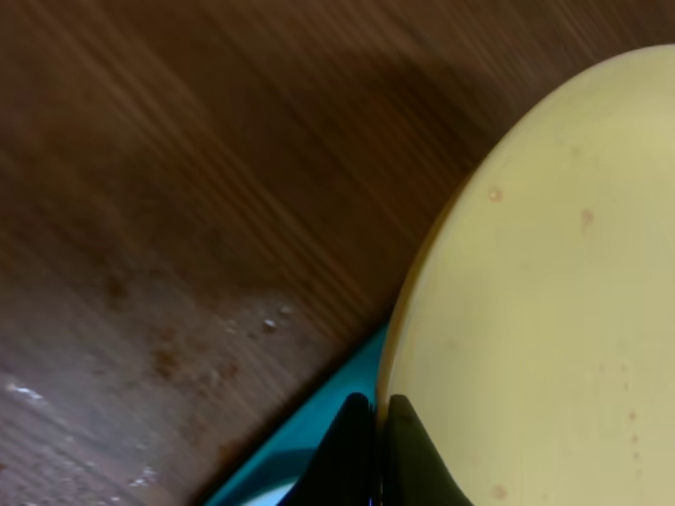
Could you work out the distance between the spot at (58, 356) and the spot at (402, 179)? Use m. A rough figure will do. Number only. 0.21
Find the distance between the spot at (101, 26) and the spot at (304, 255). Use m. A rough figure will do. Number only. 0.15
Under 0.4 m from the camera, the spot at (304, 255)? yes
